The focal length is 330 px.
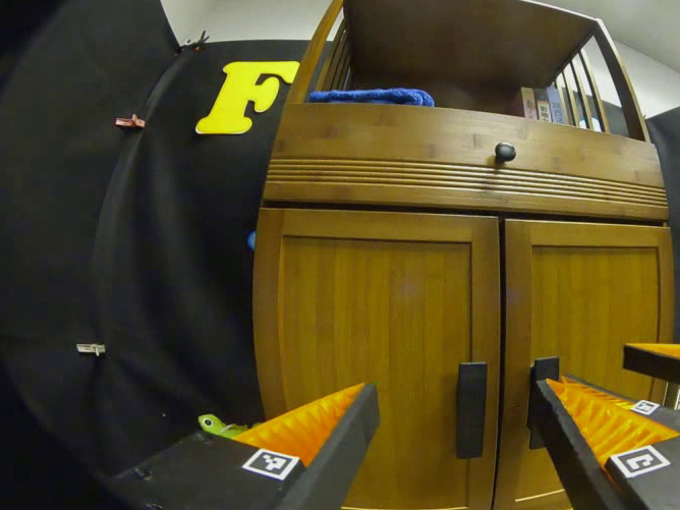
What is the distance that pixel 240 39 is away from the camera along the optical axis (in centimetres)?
106.8

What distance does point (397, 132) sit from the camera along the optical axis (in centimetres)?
36.7

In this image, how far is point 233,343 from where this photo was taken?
0.802 metres

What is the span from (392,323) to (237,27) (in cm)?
154.4

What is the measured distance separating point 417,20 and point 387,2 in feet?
0.302

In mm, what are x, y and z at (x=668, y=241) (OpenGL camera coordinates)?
(449, 13, -281)

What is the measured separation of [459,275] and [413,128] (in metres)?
0.209

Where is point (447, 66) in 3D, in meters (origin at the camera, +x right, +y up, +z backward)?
(0.239, 0.561, -0.686)

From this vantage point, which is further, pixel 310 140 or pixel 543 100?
pixel 543 100

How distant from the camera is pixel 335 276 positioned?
1.181 ft

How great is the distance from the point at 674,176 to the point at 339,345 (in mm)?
1325

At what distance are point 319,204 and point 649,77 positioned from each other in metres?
2.296

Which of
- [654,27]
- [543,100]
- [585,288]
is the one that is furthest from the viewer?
[654,27]

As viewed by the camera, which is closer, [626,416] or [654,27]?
[626,416]

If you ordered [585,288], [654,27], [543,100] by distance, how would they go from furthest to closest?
1. [654,27]
2. [543,100]
3. [585,288]

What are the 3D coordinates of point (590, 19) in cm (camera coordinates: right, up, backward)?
(48.1, 60.0, -36.7)

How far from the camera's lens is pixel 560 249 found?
31.8cm

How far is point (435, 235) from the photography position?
342 millimetres

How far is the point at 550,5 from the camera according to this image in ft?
1.268

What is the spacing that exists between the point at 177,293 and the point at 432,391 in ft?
2.405

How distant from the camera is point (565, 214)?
319mm

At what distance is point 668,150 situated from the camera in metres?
0.703

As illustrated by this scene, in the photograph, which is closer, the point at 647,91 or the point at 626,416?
the point at 626,416
